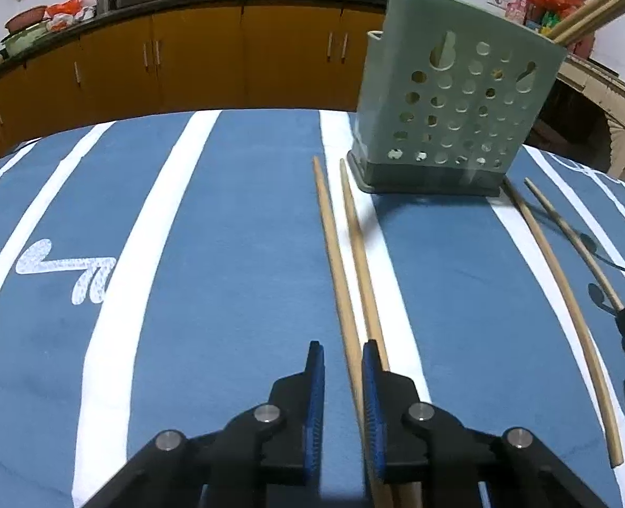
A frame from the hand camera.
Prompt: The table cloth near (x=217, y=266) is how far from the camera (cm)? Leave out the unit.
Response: 17.0

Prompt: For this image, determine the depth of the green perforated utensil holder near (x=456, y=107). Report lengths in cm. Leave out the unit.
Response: 18.0

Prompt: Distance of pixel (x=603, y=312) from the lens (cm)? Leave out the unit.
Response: 16.2

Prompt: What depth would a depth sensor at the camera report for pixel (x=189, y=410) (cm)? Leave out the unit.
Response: 11.6

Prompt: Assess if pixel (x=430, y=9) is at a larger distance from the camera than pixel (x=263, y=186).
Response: No

